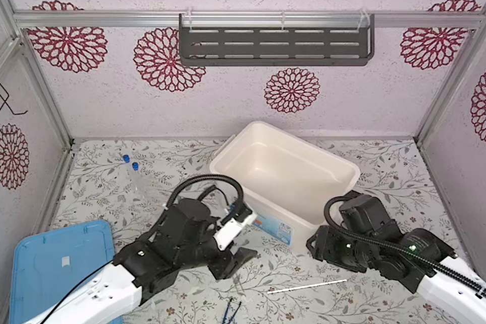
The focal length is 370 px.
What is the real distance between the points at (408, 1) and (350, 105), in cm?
34.1
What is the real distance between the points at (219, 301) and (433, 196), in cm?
69.5
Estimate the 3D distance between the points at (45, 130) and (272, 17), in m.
0.763
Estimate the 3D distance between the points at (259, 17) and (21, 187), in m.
0.777
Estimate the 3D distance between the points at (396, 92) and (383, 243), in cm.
73.1
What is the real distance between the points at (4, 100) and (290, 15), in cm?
71.8
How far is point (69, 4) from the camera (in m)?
0.935
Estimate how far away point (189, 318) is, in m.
0.871
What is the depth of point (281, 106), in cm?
120.5
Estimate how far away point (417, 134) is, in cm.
126.4
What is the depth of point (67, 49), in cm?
102.7
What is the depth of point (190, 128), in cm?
125.1
